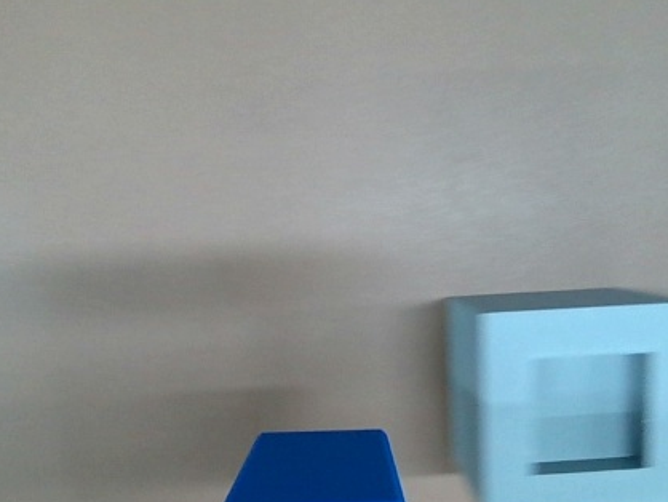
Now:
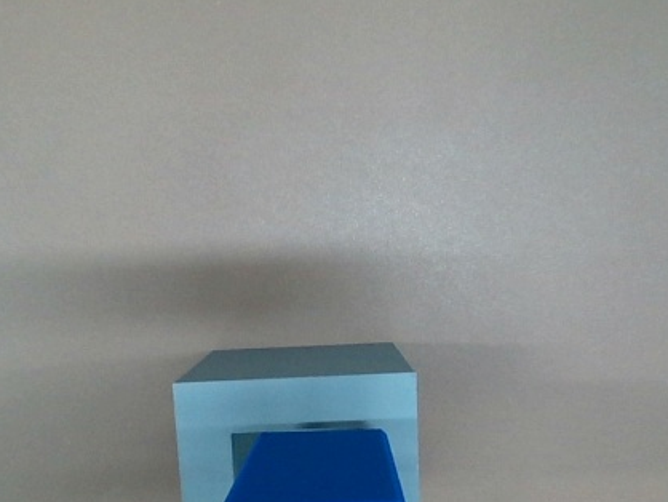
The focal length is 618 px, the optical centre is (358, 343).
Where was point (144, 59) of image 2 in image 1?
[390, 22]
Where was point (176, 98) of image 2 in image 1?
[418, 58]
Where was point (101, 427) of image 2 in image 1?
[336, 370]
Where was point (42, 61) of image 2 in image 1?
[295, 24]
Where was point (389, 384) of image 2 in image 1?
[665, 314]
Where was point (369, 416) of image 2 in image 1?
[646, 344]
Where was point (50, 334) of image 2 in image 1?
[292, 282]
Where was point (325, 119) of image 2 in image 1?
[555, 77]
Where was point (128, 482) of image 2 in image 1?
[358, 421]
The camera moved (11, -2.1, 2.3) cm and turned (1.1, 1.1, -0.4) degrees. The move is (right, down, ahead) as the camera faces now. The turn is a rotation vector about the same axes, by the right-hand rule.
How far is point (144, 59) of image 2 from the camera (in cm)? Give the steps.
Same point in image 1: (390, 22)
Lens distortion: small
With the camera's turn undone = (390, 22) rotated by (-1.1, -1.1, 0.4) degrees = (380, 37)
Disparity in x = 380 − 144 = 236 px
Pixels from centre = 380 − 358 = 22 px
Depth = (focal length × move right − pixels from centre × move ahead) / disparity = (618 × 11 − 22 × 2.3) / 236 = (6798 − 50.6) / 236 = 6747.4 / 236 = 28.6 cm
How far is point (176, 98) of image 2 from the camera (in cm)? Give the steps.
Same point in image 1: (418, 58)
Lens distortion: small
With the camera's turn undone = (418, 58) rotated by (-1.1, -1.1, 0.4) degrees = (408, 73)
Disparity in x = 408 − 176 = 232 px
Pixels from centre = 408 − 358 = 50 px
Depth = (focal length × move right − pixels from centre × move ahead) / disparity = (618 × 11 − 50 × 2.3) / 232 = (6798 − 115) / 232 = 6683 / 232 = 28.8 cm
